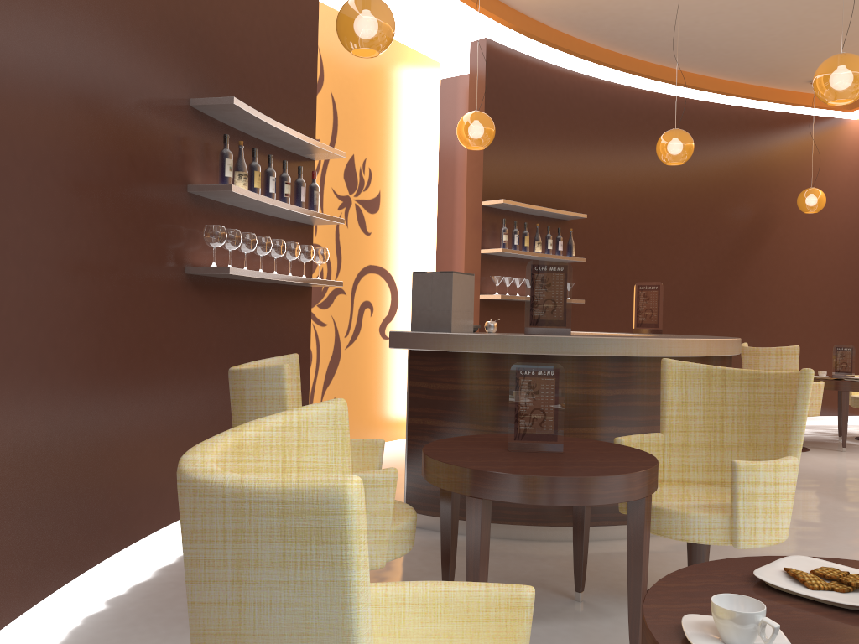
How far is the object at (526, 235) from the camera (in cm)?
715.9
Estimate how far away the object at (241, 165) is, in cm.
414.3
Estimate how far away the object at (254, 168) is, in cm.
427.9
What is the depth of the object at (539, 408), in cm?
282.0
